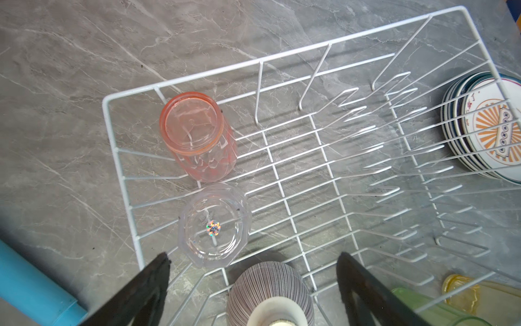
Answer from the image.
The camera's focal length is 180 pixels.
wrist-cam gripper alignment to the pink tumbler ... Left: 2.1 inches, up: 1.2 inches.
fingertip plane to the light-blue cylinder ... 2.3 inches.
jaw tip to the dish rack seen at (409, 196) distance ... 13.7 inches.
the pink tumbler depth (from camera) ... 7.1 inches.
